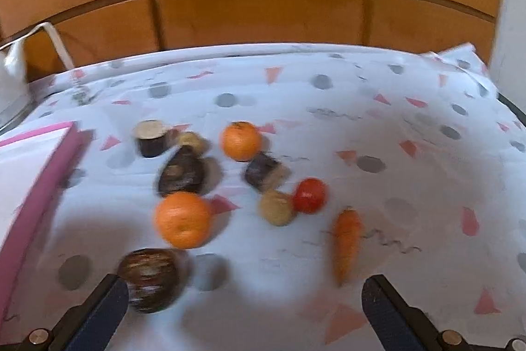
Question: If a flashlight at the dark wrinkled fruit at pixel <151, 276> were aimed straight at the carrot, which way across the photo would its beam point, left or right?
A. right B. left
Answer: A

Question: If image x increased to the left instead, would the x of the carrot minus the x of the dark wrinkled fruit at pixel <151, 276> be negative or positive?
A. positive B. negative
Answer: B

